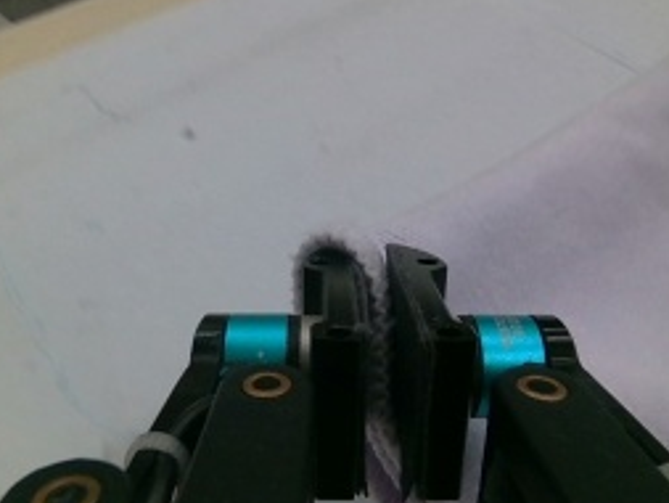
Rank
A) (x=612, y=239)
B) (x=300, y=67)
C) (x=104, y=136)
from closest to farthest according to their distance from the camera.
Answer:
(x=612, y=239)
(x=104, y=136)
(x=300, y=67)

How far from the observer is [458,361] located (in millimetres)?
79

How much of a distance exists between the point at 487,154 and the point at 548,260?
64 millimetres

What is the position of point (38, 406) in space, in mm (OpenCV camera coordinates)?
(-90, 47, 169)

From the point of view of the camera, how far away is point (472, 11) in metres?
0.31

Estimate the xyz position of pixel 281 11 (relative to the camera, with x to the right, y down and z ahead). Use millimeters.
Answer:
(-28, -126, 302)

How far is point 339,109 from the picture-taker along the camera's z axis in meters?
0.25

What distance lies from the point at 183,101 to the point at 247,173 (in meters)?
0.06

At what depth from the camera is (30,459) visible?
0.523 feet

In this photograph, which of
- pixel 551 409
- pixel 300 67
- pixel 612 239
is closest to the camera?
pixel 551 409

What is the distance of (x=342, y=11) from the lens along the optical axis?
30.5cm

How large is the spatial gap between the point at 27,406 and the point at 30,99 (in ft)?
0.49

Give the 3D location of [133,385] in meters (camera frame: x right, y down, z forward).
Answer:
(-0.062, 0.041, 0.174)

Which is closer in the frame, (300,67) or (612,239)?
(612,239)

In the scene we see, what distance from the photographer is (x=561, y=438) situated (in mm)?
63

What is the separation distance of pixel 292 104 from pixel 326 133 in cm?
2.4

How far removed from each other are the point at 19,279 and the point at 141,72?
0.12 m

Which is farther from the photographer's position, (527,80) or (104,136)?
(527,80)

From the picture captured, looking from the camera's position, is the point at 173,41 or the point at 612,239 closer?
the point at 612,239

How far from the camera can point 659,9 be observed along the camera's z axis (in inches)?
12.68

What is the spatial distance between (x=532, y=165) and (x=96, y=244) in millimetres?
161

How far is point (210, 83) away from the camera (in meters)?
0.26

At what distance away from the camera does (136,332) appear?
0.607 ft
